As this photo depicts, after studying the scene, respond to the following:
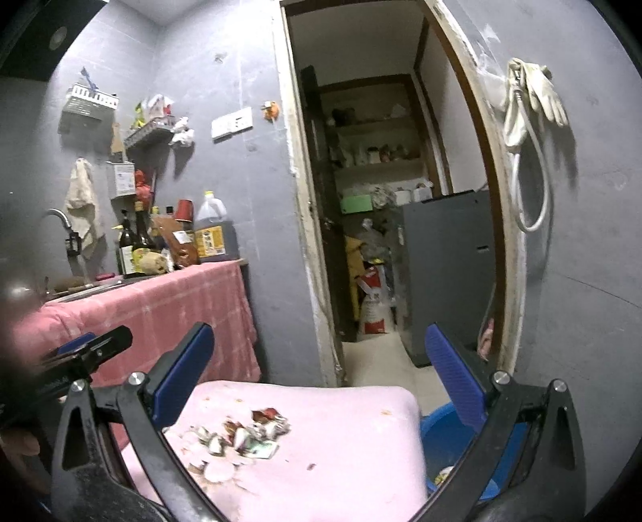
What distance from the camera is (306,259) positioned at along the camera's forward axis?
0.801m

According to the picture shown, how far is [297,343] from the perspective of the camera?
0.842 metres

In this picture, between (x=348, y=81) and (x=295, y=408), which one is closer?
(x=295, y=408)

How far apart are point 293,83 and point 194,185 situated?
542 millimetres

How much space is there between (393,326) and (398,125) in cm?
164.0

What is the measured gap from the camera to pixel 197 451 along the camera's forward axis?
253 mm

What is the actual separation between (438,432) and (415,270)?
0.787 meters

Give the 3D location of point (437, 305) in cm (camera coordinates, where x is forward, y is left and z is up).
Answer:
(106.8, -58.7, -24.3)

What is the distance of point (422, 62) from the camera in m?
1.339

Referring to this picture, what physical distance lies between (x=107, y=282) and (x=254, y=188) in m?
0.638

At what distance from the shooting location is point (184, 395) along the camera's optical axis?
7.3 centimetres

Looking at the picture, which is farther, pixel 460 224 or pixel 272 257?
pixel 460 224

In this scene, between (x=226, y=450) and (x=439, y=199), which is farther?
(x=439, y=199)

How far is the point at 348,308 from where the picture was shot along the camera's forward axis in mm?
1615

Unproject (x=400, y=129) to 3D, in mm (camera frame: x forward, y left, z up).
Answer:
(1833, -726, 1084)

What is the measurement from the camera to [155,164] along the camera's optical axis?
88.4 centimetres

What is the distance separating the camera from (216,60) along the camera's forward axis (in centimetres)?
76.5
